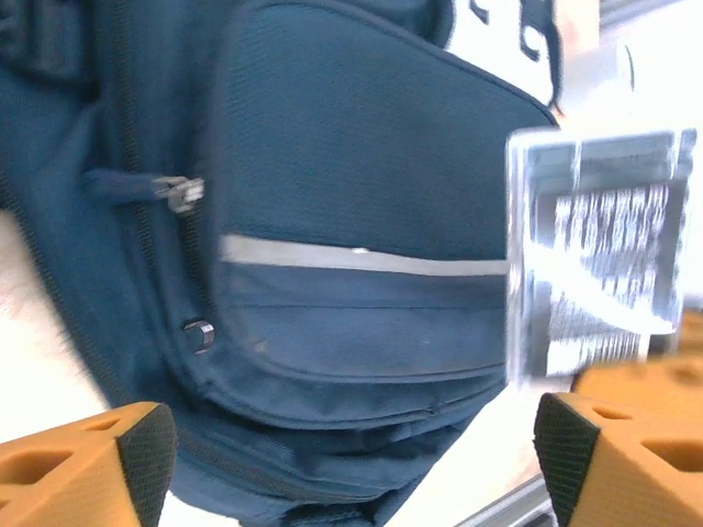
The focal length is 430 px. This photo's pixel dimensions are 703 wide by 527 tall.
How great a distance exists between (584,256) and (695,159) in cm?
3.8

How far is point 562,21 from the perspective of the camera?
535 mm

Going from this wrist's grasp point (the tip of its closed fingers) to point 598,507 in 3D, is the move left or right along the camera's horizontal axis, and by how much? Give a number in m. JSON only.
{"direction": "right", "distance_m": 0.041}

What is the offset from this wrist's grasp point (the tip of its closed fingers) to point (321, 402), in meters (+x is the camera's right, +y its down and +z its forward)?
(-0.014, 0.028, 0.100)

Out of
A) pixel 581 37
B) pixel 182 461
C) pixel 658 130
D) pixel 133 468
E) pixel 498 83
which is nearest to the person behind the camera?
pixel 133 468

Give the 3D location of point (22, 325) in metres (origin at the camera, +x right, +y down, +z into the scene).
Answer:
(-0.129, 0.025, 0.170)

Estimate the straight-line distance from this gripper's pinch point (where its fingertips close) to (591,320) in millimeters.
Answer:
83

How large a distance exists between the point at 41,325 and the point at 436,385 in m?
0.187

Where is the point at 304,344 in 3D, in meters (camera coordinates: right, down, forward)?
(-0.017, 0.033, 0.174)

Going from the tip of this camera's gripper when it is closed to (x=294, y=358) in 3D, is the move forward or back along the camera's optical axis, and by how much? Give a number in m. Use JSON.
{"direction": "forward", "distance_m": 0.080}

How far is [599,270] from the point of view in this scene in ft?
0.414

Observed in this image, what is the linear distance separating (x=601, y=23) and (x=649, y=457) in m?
0.820

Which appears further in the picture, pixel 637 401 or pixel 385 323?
pixel 385 323

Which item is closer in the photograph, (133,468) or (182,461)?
(133,468)

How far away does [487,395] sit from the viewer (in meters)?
0.257

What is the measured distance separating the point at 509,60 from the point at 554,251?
184 mm

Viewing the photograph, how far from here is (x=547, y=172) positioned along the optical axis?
11.5 cm

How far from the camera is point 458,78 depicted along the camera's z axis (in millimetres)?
211

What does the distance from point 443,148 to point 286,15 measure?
9.5 cm

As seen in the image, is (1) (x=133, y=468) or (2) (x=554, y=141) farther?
(2) (x=554, y=141)

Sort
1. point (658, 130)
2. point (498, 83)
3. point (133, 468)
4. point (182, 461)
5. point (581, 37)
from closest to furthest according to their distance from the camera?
point (133, 468), point (658, 130), point (182, 461), point (498, 83), point (581, 37)

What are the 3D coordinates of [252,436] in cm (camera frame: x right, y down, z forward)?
(-4.0, 7.3, 18.1)

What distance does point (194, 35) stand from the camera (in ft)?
0.454

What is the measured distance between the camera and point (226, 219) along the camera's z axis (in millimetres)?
148

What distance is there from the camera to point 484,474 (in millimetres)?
419

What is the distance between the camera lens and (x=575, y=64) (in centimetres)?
48.8
